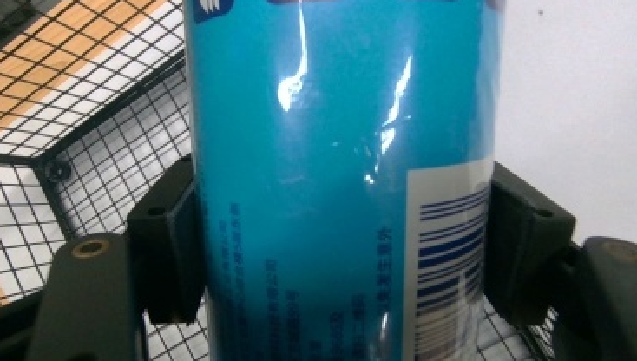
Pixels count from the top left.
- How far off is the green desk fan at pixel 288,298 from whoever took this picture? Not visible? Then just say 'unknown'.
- unknown
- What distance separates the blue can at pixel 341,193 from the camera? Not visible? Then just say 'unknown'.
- About 0.066 meters from the camera.
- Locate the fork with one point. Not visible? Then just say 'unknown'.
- unknown
